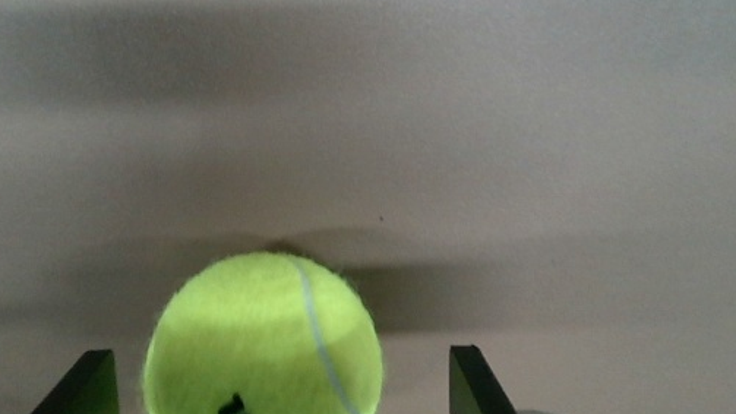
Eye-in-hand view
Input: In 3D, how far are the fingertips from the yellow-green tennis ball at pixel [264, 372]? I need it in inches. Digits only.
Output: 1.0
